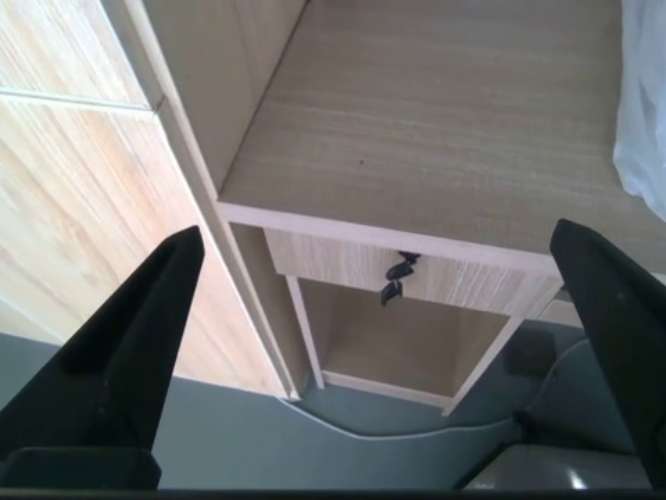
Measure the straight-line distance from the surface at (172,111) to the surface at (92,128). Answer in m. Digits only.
0.064
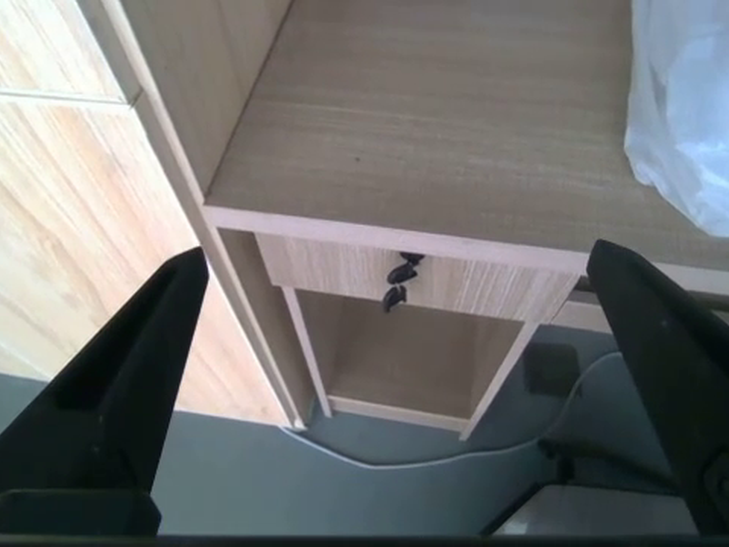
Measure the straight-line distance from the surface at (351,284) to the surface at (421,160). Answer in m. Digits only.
0.145
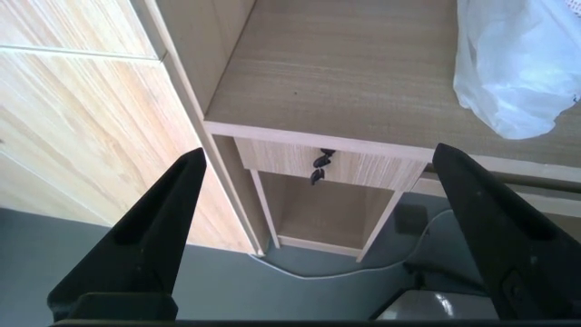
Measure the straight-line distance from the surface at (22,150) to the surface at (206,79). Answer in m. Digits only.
0.434
